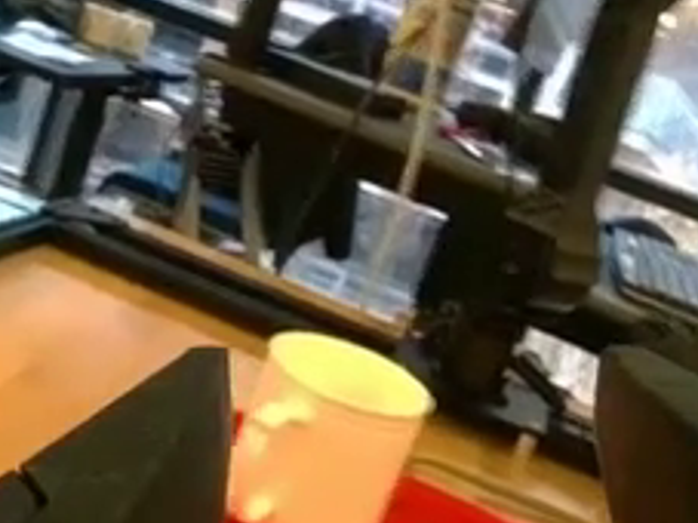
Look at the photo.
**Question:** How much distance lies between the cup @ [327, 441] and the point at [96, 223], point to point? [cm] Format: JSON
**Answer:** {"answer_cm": 43.4}

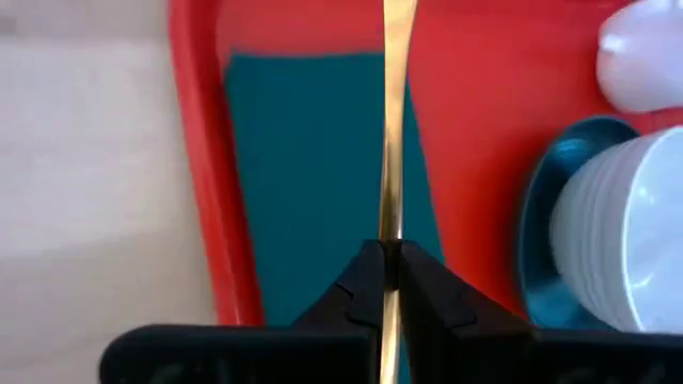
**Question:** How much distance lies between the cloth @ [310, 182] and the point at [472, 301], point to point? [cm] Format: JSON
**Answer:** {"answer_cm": 15.6}

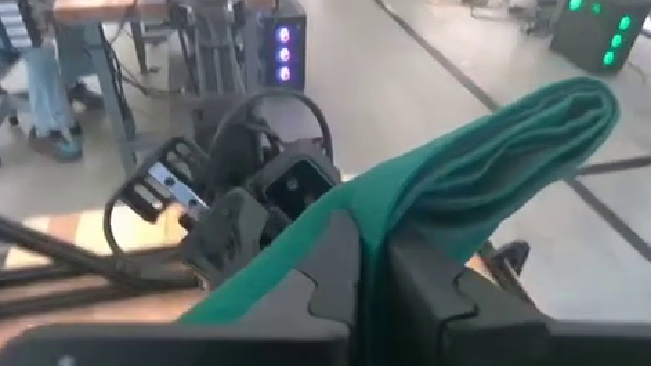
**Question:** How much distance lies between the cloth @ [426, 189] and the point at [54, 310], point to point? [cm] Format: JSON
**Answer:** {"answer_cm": 65.0}

